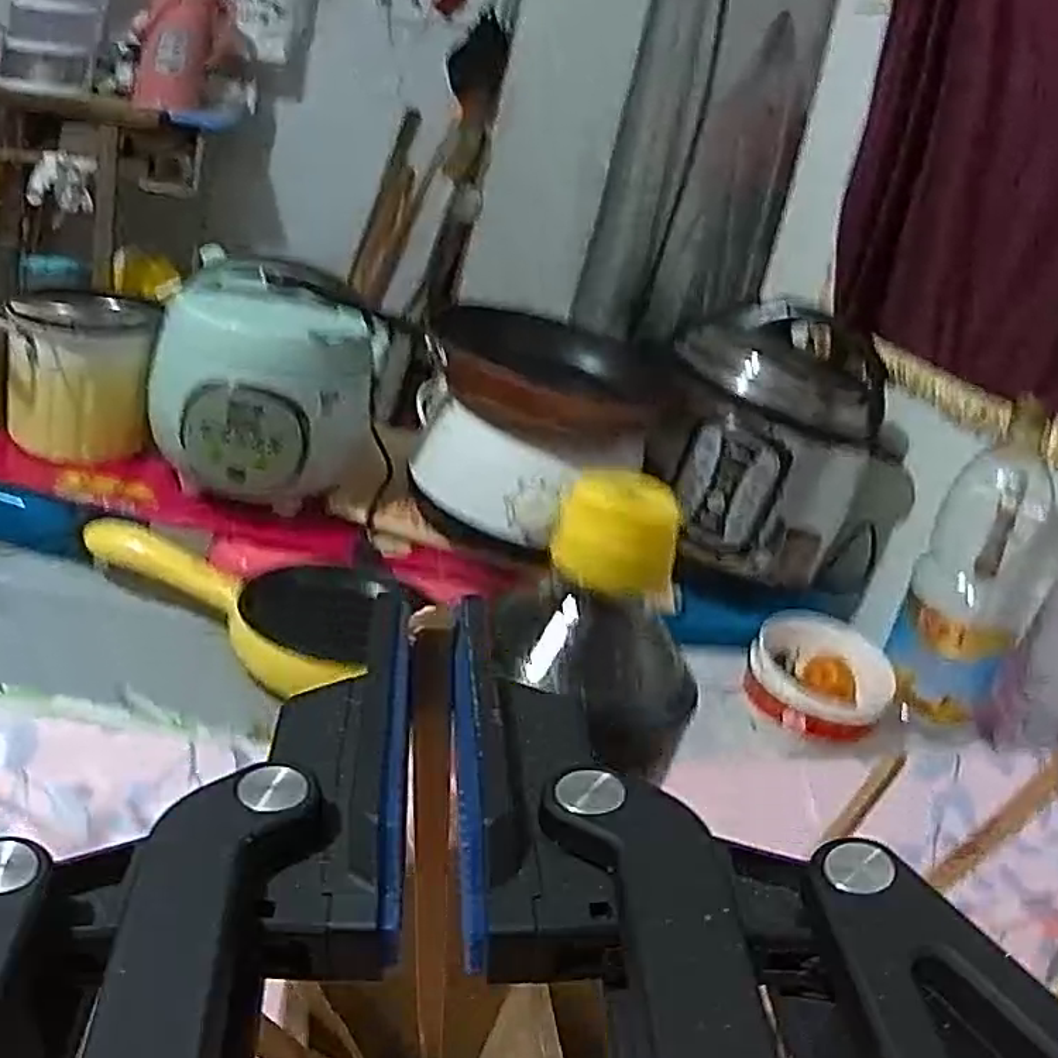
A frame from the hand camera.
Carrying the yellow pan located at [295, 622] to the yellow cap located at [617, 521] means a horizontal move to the right in the frame.
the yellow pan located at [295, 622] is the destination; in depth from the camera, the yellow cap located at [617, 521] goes farther
